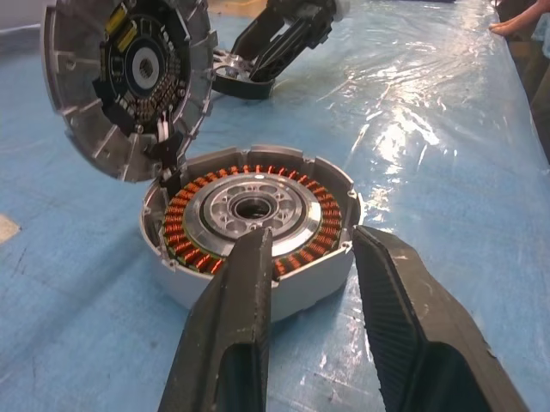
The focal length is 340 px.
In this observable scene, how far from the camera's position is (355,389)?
0.394ft

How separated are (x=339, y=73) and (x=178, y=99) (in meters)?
0.28

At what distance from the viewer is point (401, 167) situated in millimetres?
236

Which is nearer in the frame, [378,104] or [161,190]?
[161,190]

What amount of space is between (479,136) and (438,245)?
0.15m

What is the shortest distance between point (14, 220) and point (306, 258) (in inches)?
6.48

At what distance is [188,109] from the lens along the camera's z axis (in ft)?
0.55

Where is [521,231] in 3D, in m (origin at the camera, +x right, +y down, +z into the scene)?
(0.137, 0.012, 0.188)

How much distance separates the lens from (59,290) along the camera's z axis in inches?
5.87

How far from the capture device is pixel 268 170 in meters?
0.18

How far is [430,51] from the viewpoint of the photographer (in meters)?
0.47

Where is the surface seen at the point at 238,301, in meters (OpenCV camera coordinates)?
(-0.007, 0.018, 0.065)

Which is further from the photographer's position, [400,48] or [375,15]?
[375,15]

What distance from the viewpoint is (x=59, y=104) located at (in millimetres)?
104

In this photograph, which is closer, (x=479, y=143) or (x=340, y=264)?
(x=340, y=264)

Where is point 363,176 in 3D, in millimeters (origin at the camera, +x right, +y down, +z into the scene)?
(58, -22, 226)

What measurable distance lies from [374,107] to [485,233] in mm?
170

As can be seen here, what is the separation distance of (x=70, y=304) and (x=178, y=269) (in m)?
0.06

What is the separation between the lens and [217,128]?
0.893ft

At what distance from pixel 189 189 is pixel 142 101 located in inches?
1.74

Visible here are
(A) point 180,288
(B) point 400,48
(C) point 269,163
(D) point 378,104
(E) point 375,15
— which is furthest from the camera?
(E) point 375,15

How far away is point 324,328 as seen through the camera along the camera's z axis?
0.14 m

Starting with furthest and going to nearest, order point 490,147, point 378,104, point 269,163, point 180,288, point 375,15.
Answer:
point 375,15 > point 378,104 > point 490,147 > point 269,163 > point 180,288
